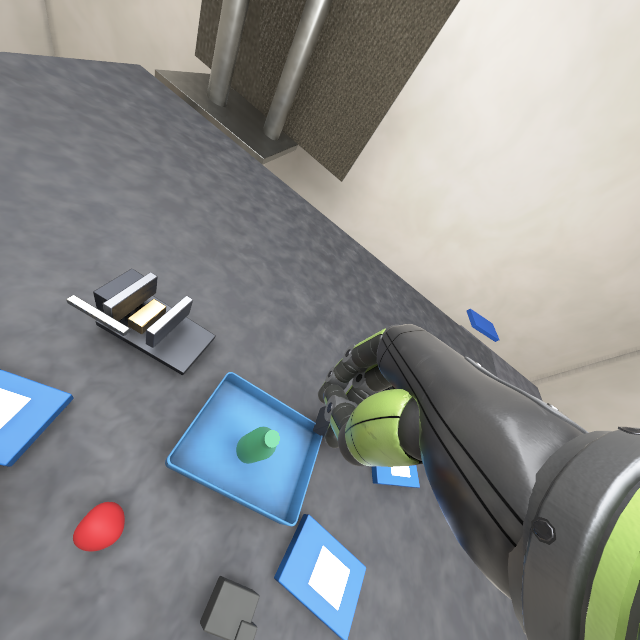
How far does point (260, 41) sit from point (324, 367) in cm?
143.6

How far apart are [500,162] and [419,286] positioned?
911 millimetres

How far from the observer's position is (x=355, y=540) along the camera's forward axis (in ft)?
1.496

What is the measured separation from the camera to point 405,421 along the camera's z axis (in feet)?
0.291

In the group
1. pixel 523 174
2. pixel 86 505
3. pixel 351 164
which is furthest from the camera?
pixel 523 174

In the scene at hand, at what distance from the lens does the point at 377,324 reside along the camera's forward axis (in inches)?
33.07

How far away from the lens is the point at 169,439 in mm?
388

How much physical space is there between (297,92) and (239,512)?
5.133 ft

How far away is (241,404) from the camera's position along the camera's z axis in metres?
0.467

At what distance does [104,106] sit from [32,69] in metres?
0.145

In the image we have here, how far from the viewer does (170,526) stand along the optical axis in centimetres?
34.0

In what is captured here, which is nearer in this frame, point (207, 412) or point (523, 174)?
point (207, 412)

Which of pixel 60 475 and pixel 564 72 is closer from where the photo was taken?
pixel 60 475

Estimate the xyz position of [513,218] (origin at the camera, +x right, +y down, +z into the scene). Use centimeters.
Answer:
(120.8, -63.4, 152.5)

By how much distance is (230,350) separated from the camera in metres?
0.516

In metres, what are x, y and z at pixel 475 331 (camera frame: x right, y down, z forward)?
(1.365, 0.101, 2.144)

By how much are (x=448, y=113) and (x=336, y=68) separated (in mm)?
671

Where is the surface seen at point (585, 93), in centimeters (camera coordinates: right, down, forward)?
(122.8, -104.8, 113.0)

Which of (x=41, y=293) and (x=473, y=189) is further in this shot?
(x=473, y=189)

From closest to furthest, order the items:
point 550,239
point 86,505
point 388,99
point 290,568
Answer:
point 86,505, point 290,568, point 388,99, point 550,239

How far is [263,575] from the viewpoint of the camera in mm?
365

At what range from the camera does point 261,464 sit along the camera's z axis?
433 mm

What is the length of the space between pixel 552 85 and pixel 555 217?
26.01 inches
